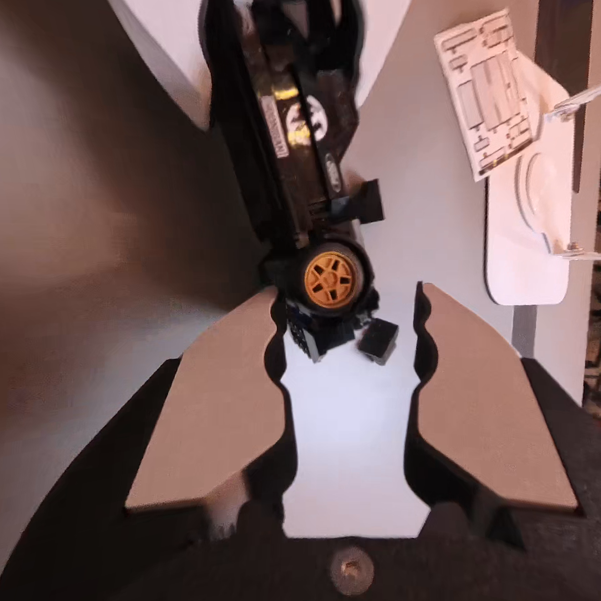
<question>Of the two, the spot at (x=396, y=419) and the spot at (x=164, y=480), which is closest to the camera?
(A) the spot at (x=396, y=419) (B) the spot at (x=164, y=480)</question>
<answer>(B) the spot at (x=164, y=480)</answer>
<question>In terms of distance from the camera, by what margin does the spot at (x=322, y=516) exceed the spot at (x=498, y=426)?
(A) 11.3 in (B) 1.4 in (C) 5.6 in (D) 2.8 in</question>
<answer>(C) 5.6 in</answer>
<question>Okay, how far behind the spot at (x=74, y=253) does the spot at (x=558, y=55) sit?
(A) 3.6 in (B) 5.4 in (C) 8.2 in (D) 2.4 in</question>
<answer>(C) 8.2 in</answer>
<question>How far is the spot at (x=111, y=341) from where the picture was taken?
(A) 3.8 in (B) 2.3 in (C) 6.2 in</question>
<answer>(C) 6.2 in</answer>
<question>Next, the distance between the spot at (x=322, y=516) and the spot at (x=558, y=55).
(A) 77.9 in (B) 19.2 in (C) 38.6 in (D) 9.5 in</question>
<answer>(B) 19.2 in</answer>
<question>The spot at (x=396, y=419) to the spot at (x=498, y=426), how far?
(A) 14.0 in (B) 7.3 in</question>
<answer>(B) 7.3 in</answer>
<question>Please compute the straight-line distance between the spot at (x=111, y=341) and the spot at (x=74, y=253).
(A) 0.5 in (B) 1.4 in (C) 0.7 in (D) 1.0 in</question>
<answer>(B) 1.4 in</answer>
